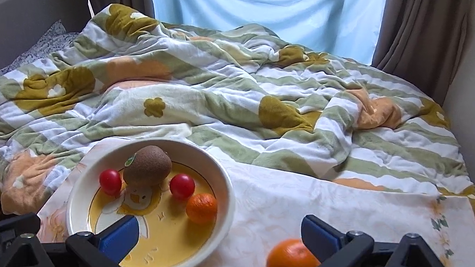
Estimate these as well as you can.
Q1. teleop here, will the small orange located at (201,205) fit between the pads at 0.7 inches open? Return a boolean.
A1. false

Q2. Could you tell me whether the brown kiwi would fit into a gap 5 inches wide? Return a boolean.
A2. true

